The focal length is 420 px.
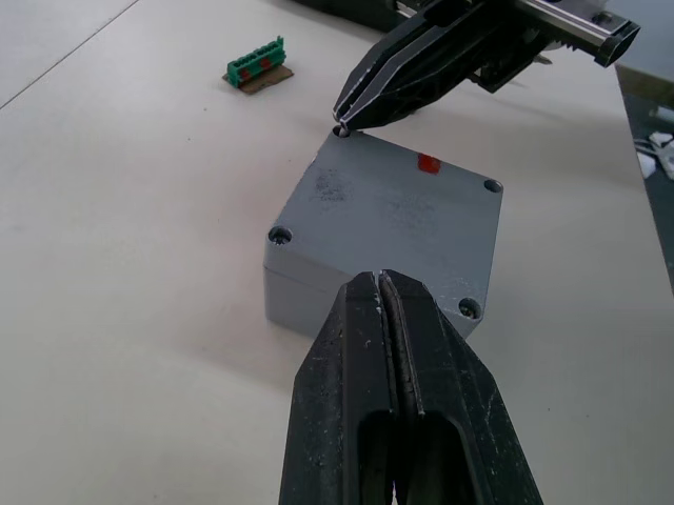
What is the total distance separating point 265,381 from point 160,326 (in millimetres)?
45

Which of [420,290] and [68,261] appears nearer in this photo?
[420,290]

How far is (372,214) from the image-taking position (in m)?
0.14

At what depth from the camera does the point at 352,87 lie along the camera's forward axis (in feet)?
0.49

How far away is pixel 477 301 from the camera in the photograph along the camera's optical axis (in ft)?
0.40

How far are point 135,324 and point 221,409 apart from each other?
4.6cm

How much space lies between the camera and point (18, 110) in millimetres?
211

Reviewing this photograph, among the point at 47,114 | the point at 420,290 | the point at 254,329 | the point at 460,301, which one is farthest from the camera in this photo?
the point at 47,114

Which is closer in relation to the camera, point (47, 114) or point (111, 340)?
point (111, 340)

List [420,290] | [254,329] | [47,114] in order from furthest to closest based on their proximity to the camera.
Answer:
[47,114]
[254,329]
[420,290]

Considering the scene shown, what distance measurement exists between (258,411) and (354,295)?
3.25 inches

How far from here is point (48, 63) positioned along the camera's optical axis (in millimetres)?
237

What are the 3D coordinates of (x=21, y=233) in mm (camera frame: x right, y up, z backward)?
(-130, 8, -169)

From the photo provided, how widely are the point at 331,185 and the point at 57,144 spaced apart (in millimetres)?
151

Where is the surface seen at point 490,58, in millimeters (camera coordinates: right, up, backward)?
(58, 73, -154)

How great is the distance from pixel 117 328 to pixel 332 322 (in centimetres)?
11.1

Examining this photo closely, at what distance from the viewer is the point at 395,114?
15.5cm

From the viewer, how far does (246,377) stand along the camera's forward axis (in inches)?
5.82

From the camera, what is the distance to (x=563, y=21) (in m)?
0.13

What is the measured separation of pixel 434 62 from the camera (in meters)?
0.15

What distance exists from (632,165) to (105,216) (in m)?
0.32

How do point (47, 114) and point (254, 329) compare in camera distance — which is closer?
point (254, 329)

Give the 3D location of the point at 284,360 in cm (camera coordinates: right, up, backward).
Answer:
(-1.9, -4.1, -15.4)
